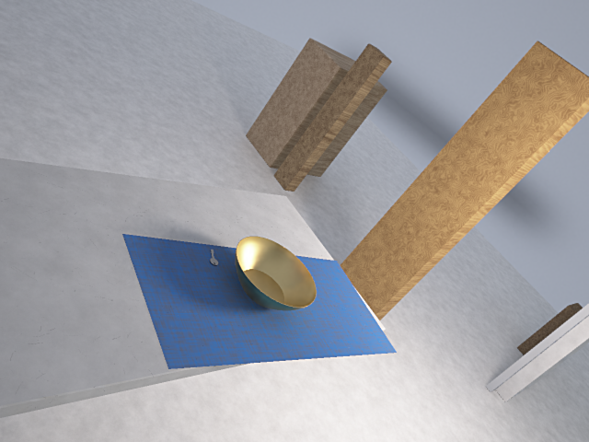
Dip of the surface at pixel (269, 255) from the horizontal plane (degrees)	52
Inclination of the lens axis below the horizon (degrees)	25
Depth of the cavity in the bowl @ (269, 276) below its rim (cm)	6.0
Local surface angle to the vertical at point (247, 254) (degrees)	40
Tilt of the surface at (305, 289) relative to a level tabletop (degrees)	56
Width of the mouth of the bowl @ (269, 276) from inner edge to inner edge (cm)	20.2
